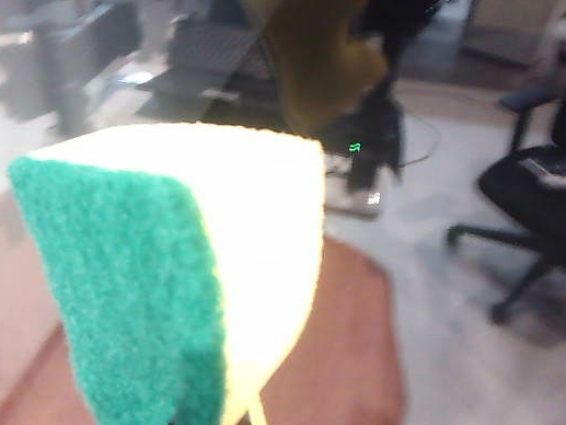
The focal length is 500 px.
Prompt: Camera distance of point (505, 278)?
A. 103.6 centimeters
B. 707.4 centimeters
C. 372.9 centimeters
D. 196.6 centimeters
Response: D.

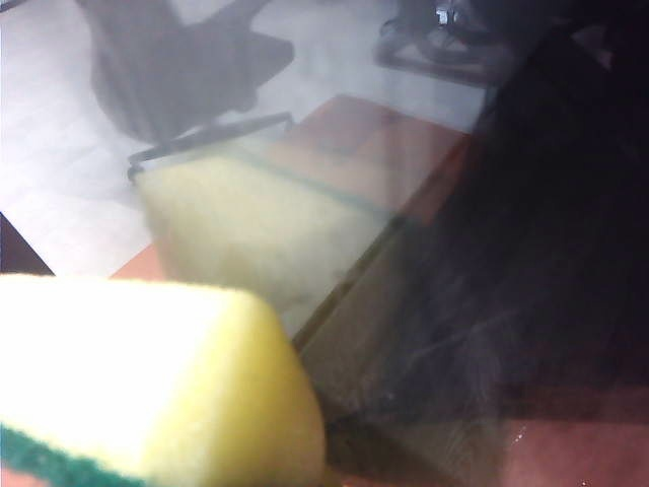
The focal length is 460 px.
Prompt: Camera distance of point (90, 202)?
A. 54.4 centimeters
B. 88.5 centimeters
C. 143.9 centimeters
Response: A.

